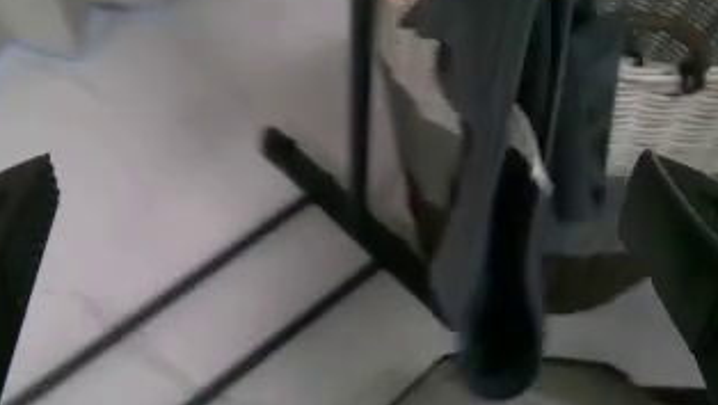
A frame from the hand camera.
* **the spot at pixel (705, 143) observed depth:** 0.700 meters
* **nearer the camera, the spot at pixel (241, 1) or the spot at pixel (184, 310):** the spot at pixel (184, 310)
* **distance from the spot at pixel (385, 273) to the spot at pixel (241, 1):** 0.599 meters
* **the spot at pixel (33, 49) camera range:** 1.223 meters
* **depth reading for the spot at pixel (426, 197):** 0.903 meters
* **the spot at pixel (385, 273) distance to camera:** 1.017 meters
